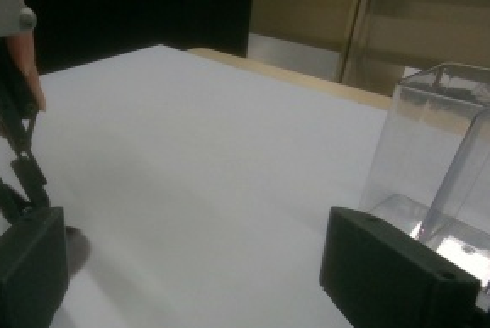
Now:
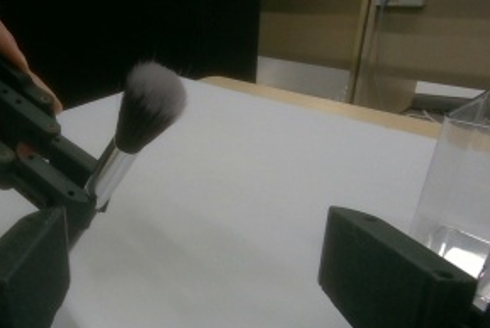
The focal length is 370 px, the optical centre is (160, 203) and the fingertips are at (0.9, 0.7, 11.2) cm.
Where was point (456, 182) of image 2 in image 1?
[406, 149]
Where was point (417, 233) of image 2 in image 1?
[369, 199]
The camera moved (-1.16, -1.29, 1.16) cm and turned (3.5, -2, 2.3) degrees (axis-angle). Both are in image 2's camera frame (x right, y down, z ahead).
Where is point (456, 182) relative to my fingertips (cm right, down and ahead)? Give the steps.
Same point in image 1: (406, 149)
Lens distortion: small
Corrected for the turn = (406, 149) rotated by (-3.5, 2, -2.3) degrees = (421, 161)
Disparity in x = 421 - 456 = -35 px
Pixels from centre = 421 - 160 = 261 px
Depth = (focal length * move right - pixels from centre * move ahead) / disparity = (370 * (-1.16) - 261 * 1.16) / (-35) = (-429.2 - 302.76) / (-35) = -731.96 / (-35) = 20.9 cm
Right of the camera ≈ 16.9 cm
Down from the camera ≈ -1.2 cm
From the fingertips = (right, down, depth) - fingertips = (16.9, -1.2, 20.9) - (0.9, 0.7, 11.2) = (16.0, -1.9, 9.7) cm
Would closing now pinch that exact spot? no
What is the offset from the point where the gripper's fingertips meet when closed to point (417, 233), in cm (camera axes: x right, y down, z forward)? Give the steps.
Same point in image 1: (369, 199)
Lens distortion: small
Corrected for the turn = (369, 199) rotated by (-3.5, 2, -2.3) degrees = (387, 213)
Disparity in x = 387 - 417 = -30 px
Pixels from centre = 387 - 160 = 227 px
Depth = (focal length * move right - pixels from centre * move ahead) / disparity = (370 * (-1.16) - 227 * 1.16) / (-30) = (-429.2 - 263.32) / (-30) = -692.52 / (-30) = 23.1 cm
Right of the camera ≈ 16.2 cm
Down from the camera ≈ 1.9 cm
From the fingertips = (right, down, depth) - fingertips = (16.2, 1.9, 23.1) - (0.9, 0.7, 11.2) = (15.3, 1.2, 11.9) cm
Would closing now pinch that exact spot? no
